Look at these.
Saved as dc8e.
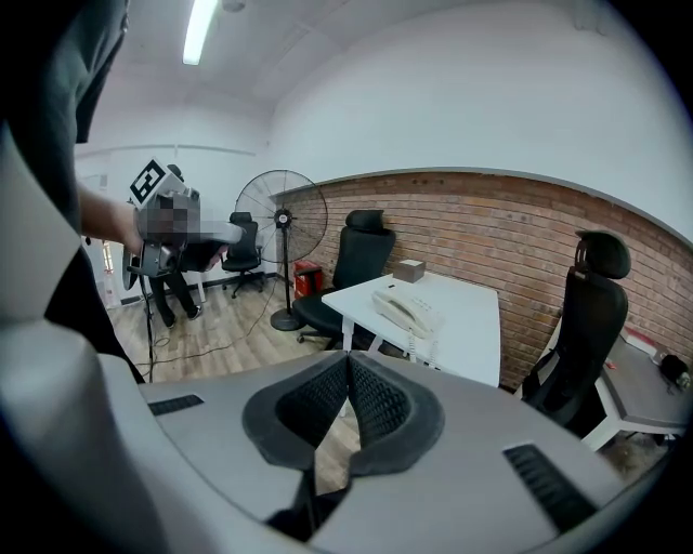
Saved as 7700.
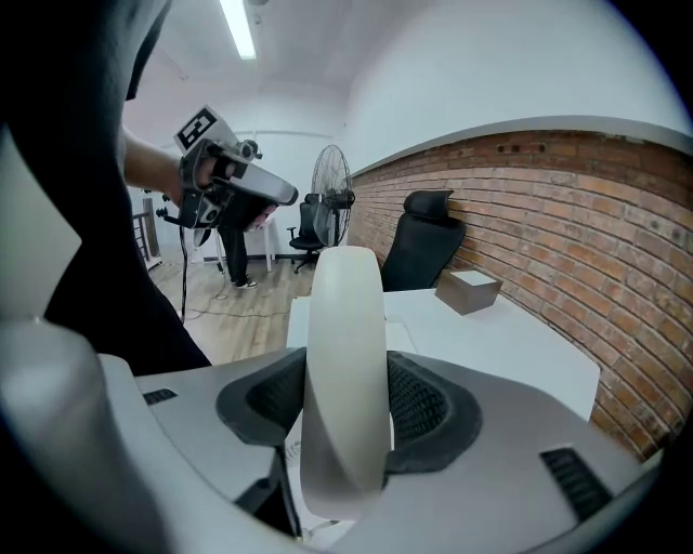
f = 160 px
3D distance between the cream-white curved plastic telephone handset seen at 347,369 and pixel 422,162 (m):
1.33
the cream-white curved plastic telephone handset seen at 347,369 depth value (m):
0.08
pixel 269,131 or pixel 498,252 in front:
pixel 498,252
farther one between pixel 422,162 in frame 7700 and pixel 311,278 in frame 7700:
pixel 311,278 in frame 7700
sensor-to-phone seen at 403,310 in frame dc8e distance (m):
0.46
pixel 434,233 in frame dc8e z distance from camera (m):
1.03
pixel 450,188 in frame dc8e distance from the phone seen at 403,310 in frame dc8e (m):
0.94
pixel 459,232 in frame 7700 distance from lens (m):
0.67
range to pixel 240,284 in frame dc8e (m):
2.18
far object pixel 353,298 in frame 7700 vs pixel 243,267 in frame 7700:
pixel 243,267 in frame 7700
